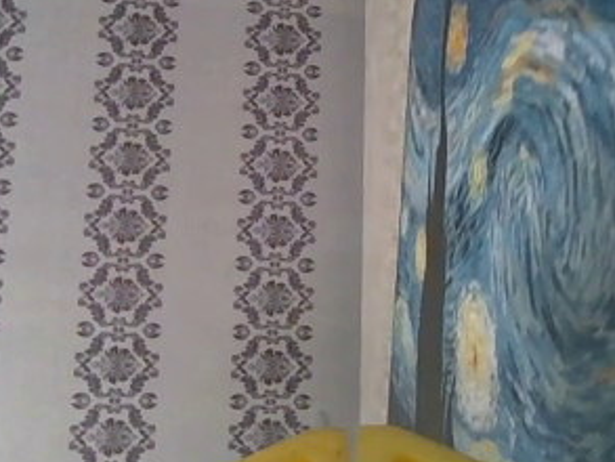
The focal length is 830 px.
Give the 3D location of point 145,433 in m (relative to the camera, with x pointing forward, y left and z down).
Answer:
(0.728, 0.137, 0.171)

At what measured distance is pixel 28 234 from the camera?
0.731m

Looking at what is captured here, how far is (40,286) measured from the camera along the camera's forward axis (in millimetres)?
729

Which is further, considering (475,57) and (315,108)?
(315,108)

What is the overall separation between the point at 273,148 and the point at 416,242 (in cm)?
59.4

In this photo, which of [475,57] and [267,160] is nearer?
[475,57]

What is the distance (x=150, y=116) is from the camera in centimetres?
75.0

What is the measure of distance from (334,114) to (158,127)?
0.529ft

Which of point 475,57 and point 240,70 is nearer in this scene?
point 475,57

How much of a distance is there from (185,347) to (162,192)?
0.453 ft

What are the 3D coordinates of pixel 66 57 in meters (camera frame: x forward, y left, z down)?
(0.745, 0.217, -0.157)

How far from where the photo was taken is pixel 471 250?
138 millimetres

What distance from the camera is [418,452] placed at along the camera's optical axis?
8.4 centimetres

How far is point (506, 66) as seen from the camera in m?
0.121

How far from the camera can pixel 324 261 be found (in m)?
0.753

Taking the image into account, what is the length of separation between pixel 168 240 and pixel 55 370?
144mm

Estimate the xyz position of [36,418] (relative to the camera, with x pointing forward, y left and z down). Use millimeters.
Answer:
(720, 226, 156)

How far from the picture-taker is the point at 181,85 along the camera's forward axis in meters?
0.755

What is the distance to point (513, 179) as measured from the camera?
118 mm

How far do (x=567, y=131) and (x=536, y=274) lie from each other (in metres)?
0.021

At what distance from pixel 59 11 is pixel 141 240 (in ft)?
0.727
